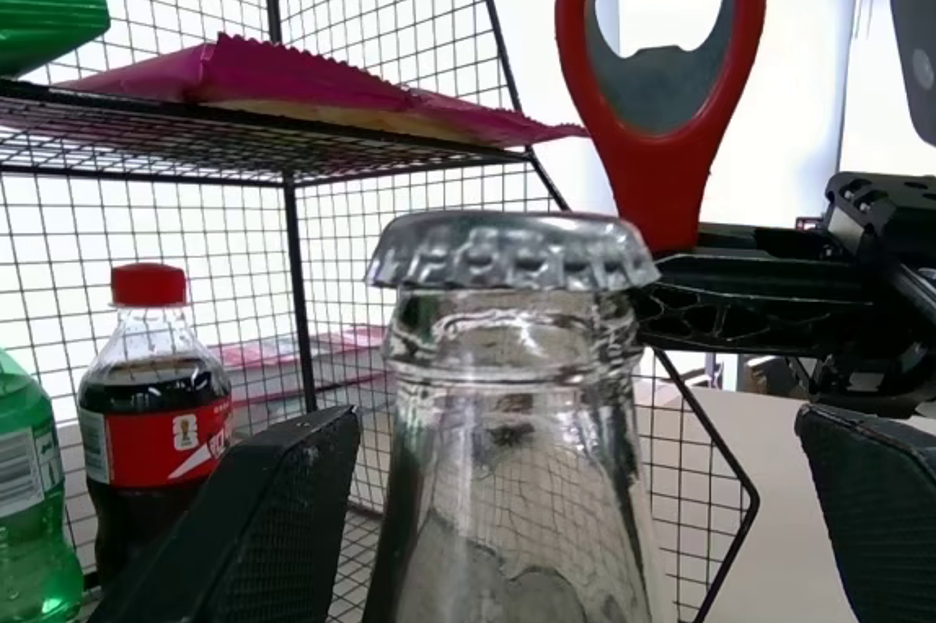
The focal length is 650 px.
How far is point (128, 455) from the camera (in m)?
0.281
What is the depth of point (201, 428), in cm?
29.1
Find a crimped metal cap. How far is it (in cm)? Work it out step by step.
Location: (459, 261)
Opposite edges: (377, 249), (648, 252)
Apparent size = sqrt((648 - 377)^2 + (252 - 249)^2) = 271 px
Actual size ≈ 3.4 cm
Depth = focal length * actual size / apparent size = 650 * 3.4 / 271 = 8.2 cm
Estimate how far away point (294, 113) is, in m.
0.190
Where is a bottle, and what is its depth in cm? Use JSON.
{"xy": [154, 397], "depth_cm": 27.9}
